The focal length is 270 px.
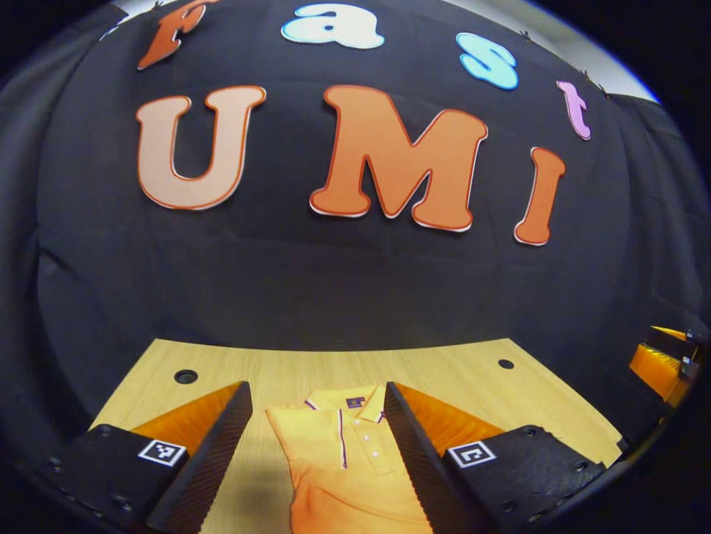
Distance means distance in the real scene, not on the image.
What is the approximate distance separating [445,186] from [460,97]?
0.918ft

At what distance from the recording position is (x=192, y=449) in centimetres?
6.7

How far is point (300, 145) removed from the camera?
488 mm

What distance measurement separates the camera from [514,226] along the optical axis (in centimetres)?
64.2

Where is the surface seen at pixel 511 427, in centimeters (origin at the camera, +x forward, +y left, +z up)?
(41.9, -37.2, -39.5)

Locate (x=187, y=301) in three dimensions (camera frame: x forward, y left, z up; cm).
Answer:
(53.9, 39.6, -9.1)

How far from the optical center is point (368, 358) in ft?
2.203

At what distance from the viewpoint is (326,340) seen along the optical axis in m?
0.659

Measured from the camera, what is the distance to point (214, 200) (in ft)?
1.582

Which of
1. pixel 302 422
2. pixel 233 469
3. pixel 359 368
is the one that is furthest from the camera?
pixel 359 368

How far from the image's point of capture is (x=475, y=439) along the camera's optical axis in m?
0.083

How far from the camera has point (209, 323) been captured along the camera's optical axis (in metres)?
0.573

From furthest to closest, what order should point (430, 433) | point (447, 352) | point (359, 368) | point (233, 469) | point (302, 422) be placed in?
point (447, 352), point (359, 368), point (302, 422), point (233, 469), point (430, 433)

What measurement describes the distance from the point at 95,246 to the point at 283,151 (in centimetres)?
52.6

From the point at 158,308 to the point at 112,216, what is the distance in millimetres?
291

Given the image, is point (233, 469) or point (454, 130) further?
point (454, 130)

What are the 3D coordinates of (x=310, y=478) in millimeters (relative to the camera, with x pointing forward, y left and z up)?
(289, 53, -376)

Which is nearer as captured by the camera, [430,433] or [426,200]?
[430,433]

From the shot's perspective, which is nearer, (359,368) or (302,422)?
(302,422)

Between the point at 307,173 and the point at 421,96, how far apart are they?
349 millimetres

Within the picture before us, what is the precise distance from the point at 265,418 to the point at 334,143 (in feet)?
2.093

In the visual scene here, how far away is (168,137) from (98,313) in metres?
0.538

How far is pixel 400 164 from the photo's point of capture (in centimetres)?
53.3
